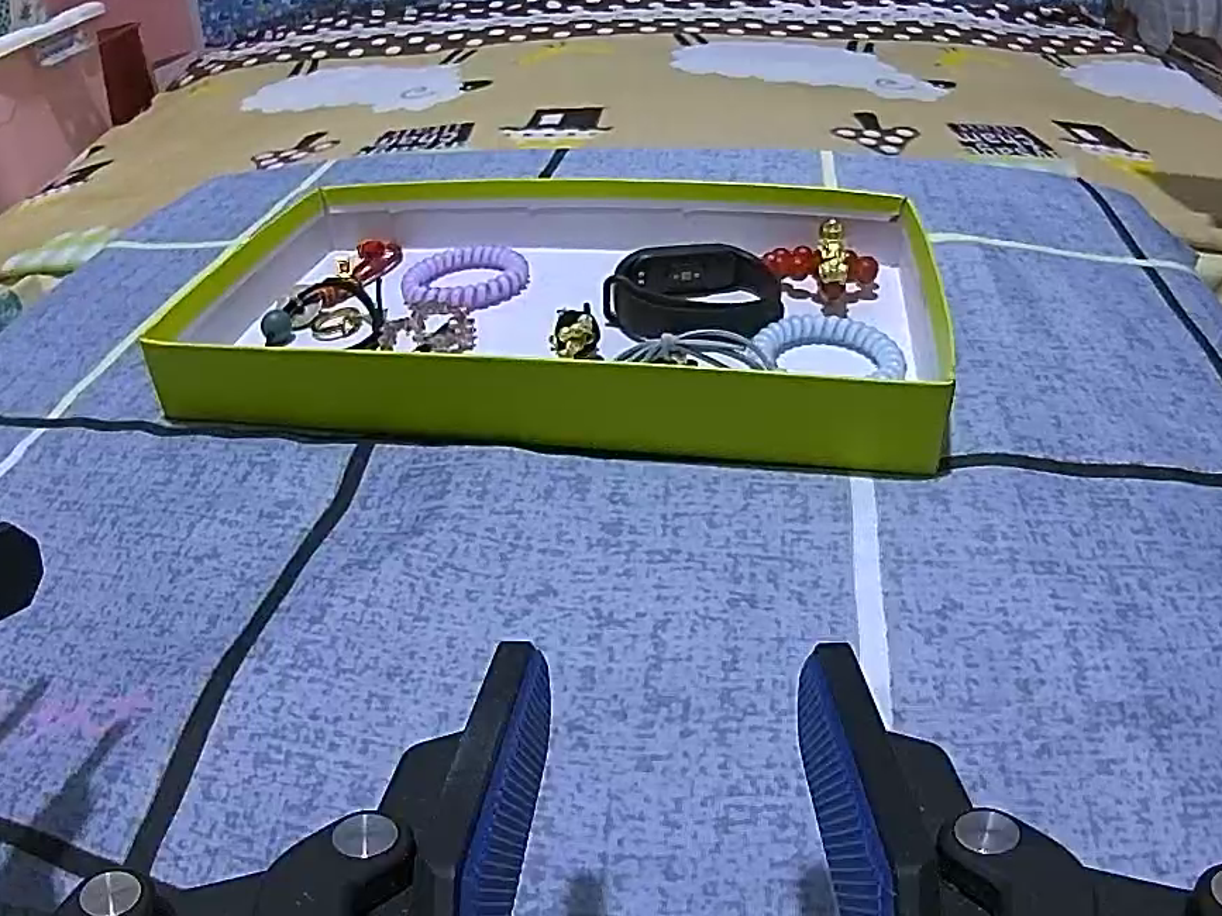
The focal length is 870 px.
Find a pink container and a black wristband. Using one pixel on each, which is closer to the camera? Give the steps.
Pink container: pixel (11, 107), depth ≈ 82.0 cm
Black wristband: pixel (661, 285), depth ≈ 33.5 cm
Compare the depths: 33.5 < 82.0
Closer: black wristband
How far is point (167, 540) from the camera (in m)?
0.23
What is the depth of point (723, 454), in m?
0.26
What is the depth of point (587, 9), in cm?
125.9
